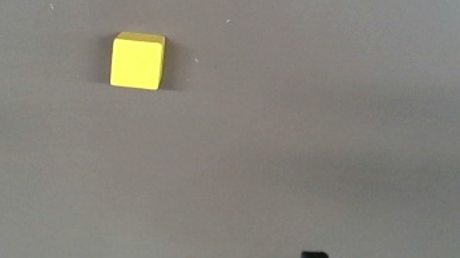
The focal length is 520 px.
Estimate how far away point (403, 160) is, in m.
0.596
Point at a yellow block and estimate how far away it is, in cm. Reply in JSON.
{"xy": [138, 53], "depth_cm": 52.1}
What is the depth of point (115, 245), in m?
0.631
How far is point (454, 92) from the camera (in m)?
0.575
